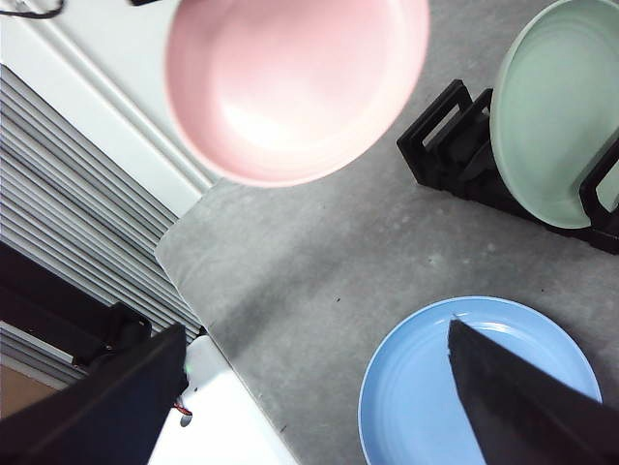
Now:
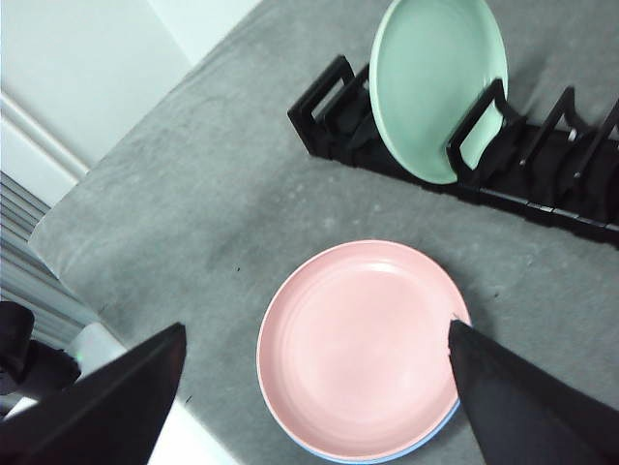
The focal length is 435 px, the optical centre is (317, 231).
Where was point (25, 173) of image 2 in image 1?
[157, 185]
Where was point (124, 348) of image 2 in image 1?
[229, 366]
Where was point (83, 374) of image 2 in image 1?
[190, 387]
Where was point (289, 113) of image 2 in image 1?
[398, 142]
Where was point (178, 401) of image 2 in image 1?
[273, 428]
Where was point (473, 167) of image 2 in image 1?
[611, 209]
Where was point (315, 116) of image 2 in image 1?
[426, 145]
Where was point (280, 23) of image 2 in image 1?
hidden
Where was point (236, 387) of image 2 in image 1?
[330, 425]
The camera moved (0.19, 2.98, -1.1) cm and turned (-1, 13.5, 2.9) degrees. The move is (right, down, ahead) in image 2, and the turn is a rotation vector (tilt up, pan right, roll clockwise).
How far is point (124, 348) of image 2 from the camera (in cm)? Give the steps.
Same point in image 1: (229, 366)
Lens distortion: small
With the camera's turn undone = (229, 366) rotated by (1, -13.5, -2.9) degrees = (123, 375)
Parallax in y = 375 - 348 = 27 px
Pixels from centre = 375 - 231 = 144 px
Depth = (focal length * move down - pixels from centre * move ahead) / parallax = (435 * 2.98 - 144 * (-1.1)) / 27 = (1296.3 - (-158.4)) / 27 = 1454.7 / 27 = 53.9 cm
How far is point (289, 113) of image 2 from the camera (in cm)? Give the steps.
Same point in image 1: (398, 142)
Lens distortion: small
With the camera's turn undone = (398, 142) rotated by (1, -13.5, -2.9) degrees = (290, 134)
Parallax in y = 134 - 113 = 21 px
Pixels from centre = 134 - 231 = -97 px
Depth = (focal length * move down - pixels from centre * move ahead) / parallax = (435 * 2.98 - (-97) * (-1.1)) / 21 = (1296.3 - 106.7) / 21 = 1189.6 / 21 = 56.6 cm
